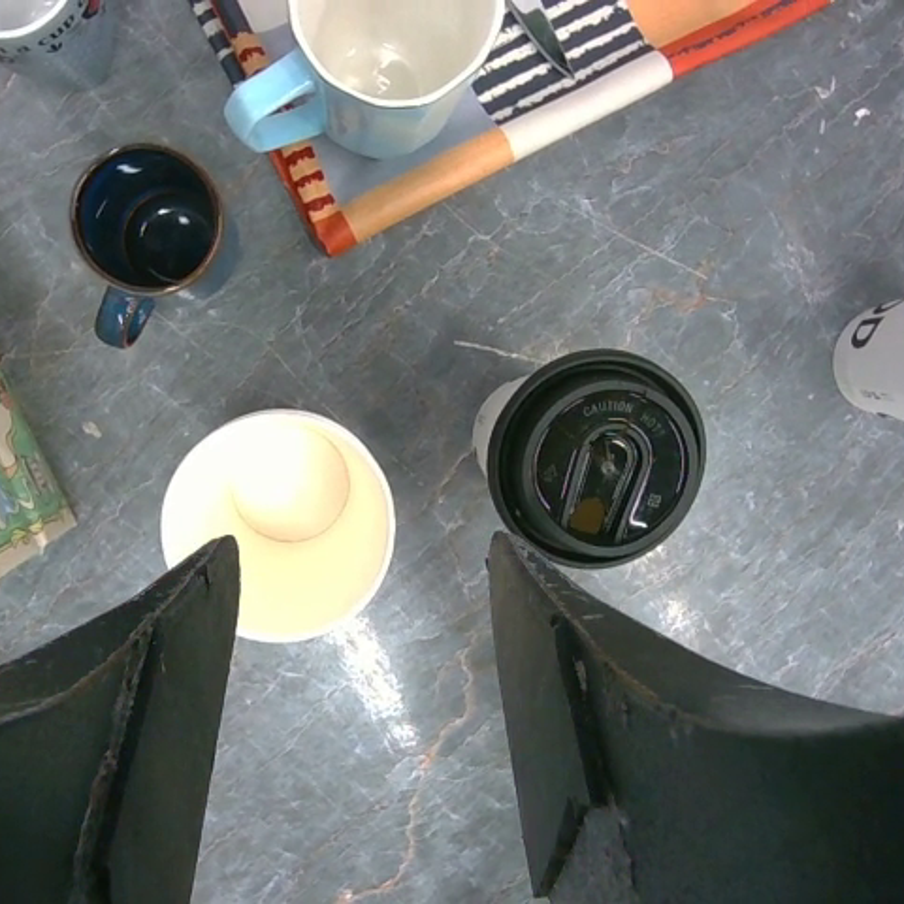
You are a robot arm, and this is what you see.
I want to know the distance between the gripper fingertips and the navy mug. Answer in metres.
Answer:
0.284 metres.
Should the jaws be shifted right to match up with the black lid?
Answer:
Yep.
How far should the end effector advance along its axis to be level with the black lid (metres)?
Answer:
0.105 metres.
How far is the cup at pixel (x=379, y=70) displaced sideways from the gripper fingers (metres)?
Answer:
0.007 metres right.
